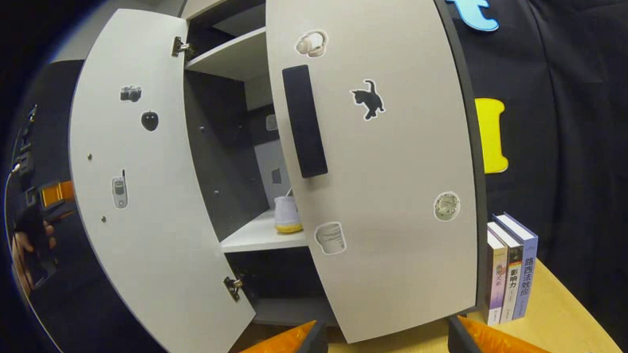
(1) what's the real distance pixel (186, 231) to pixel (432, 261)
Use centimetres. No need to be exact. Spell it out.
Solution: Forty-two centimetres
(2) what's the real distance pixel (184, 148) to the shelf seen at (261, 236)
Use centimetres. No need to be exact. Spell it out.
Solution: Twenty-five centimetres
(3) what's the real distance pixel (363, 290) to pixel (407, 59)
Use centimetres. No need to be exact. Spell it out.
Solution: Forty centimetres
(4) what's the real distance pixel (404, 205) to pixel (248, 234)
Use centimetres. No need to be exact. Spell it out.
Solution: Thirty-four centimetres
(5) Need depth of pixel (186, 231) from the camera. Use centimetres. No need to be exact. Spell it out.
Solution: Forty-one centimetres
